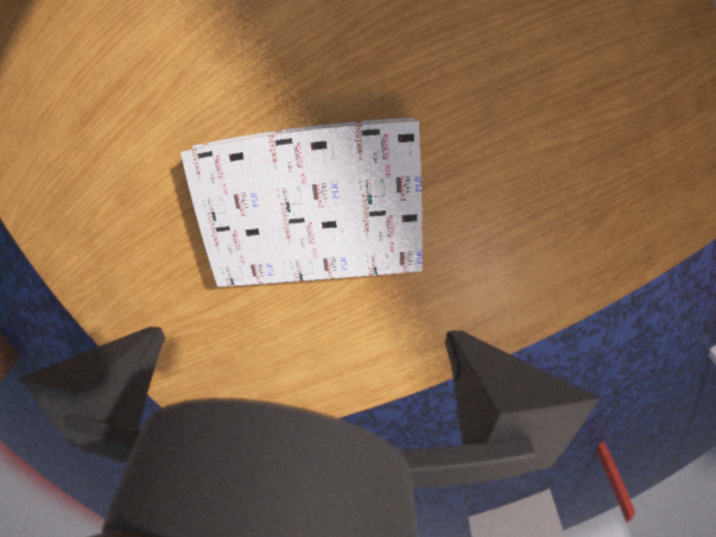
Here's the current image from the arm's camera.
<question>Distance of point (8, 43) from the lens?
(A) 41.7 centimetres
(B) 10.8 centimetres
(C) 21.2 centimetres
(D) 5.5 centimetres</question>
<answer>(C) 21.2 centimetres</answer>
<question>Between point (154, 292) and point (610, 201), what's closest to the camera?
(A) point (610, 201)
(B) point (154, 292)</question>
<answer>(A) point (610, 201)</answer>
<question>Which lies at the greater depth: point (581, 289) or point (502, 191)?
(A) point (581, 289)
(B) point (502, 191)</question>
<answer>(A) point (581, 289)</answer>
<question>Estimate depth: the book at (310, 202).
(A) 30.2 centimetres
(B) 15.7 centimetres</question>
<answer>(A) 30.2 centimetres</answer>
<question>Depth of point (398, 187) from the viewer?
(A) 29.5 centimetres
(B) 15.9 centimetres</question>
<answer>(A) 29.5 centimetres</answer>
